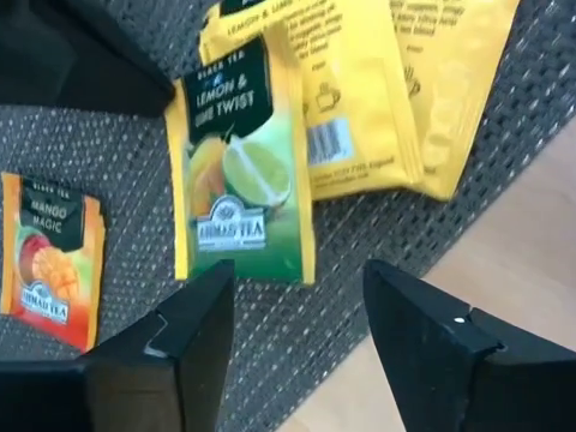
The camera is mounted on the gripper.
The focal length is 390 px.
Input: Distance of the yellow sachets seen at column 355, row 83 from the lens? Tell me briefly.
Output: Looks like 4.4 inches.
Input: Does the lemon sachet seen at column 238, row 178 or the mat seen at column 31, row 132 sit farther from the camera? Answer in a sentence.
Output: The mat, it's more distant.
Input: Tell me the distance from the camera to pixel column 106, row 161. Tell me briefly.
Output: 6.4 inches.
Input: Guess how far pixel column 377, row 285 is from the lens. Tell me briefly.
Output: About 3.8 inches.
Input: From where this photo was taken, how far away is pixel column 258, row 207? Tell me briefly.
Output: Depth: 5.0 inches.
